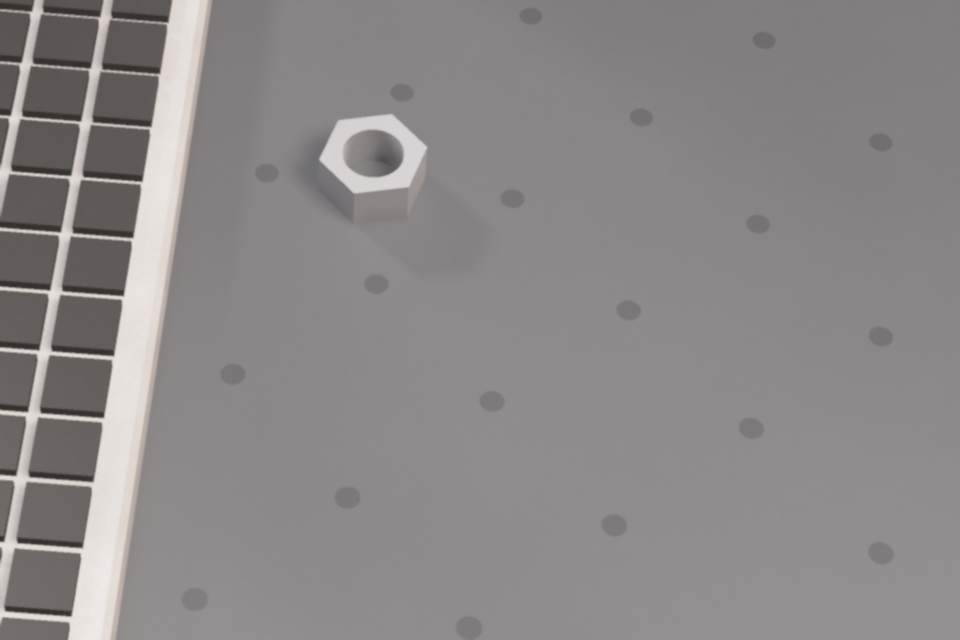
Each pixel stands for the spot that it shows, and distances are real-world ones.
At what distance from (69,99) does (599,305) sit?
0.15 m

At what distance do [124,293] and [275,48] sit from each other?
0.348 feet

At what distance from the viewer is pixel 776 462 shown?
0.71 meters

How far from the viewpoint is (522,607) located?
0.68 m

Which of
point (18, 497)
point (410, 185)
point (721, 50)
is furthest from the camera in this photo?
point (721, 50)

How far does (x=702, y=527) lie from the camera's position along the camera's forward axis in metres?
0.70

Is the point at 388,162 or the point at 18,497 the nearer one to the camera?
the point at 18,497

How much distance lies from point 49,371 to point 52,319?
1.9cm

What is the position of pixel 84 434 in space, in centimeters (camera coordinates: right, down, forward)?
(-9.8, 2.8, 68.1)

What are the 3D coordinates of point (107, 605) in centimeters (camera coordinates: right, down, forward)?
(-8.9, 6.8, 65.7)

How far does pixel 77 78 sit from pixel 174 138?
0.107 ft

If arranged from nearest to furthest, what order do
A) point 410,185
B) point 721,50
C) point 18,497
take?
point 18,497
point 410,185
point 721,50

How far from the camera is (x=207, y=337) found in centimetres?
72.1

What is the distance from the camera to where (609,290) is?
0.74m

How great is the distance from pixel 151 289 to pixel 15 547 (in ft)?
0.27

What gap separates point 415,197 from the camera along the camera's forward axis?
752 mm

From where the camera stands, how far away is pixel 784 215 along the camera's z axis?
2.483ft

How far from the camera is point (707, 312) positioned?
0.74 metres

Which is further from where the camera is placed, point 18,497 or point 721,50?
point 721,50

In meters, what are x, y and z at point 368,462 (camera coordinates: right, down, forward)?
(-0.028, 0.036, 0.702)

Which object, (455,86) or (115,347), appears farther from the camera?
(455,86)

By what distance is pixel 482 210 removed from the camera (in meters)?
0.75
